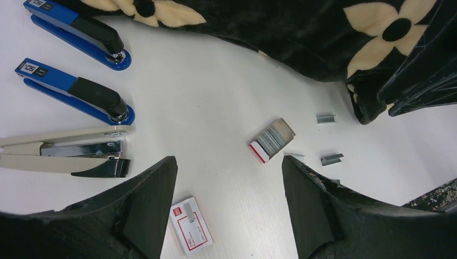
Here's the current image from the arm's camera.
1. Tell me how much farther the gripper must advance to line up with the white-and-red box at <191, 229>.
About 15 mm.
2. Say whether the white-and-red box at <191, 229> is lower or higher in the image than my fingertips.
Lower.
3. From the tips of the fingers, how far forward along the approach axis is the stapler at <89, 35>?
About 212 mm.
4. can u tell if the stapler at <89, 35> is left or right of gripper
Left.
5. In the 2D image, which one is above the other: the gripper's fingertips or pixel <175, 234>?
The gripper's fingertips.
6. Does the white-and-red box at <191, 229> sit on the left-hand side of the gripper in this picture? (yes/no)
Yes.
